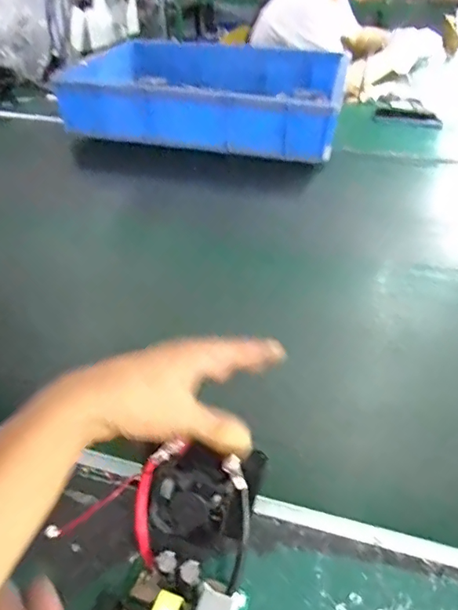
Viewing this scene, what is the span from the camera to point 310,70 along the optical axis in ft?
3.79

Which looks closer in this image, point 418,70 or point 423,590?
point 423,590

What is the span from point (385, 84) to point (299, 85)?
267 millimetres

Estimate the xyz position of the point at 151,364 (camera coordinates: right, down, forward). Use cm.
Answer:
(-5.3, 4.0, 32.0)

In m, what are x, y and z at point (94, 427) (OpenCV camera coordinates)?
(-0.083, 0.076, 0.291)

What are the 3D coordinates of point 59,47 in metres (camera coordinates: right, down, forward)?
(-0.443, -0.675, 1.228)

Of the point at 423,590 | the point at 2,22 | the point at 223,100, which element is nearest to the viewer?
the point at 423,590

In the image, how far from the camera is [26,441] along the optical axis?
0.881ft

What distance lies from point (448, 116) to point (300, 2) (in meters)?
0.52

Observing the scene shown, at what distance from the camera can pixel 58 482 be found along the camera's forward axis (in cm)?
28.4

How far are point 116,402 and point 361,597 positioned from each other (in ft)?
0.83

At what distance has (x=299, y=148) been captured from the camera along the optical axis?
89.8 cm

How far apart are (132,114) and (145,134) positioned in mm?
45

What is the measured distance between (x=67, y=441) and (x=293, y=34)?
1429 mm

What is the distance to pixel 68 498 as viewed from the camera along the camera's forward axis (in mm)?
426

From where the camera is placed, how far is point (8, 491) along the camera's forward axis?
0.26 metres

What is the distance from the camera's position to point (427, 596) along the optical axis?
14.57 inches

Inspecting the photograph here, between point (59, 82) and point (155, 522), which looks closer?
point (155, 522)

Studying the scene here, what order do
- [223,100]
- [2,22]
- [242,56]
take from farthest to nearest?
[2,22]
[242,56]
[223,100]

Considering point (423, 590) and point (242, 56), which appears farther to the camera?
point (242, 56)

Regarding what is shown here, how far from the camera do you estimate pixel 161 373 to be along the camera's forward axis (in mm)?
321

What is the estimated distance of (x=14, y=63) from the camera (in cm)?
124.3

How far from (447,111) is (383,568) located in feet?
3.96
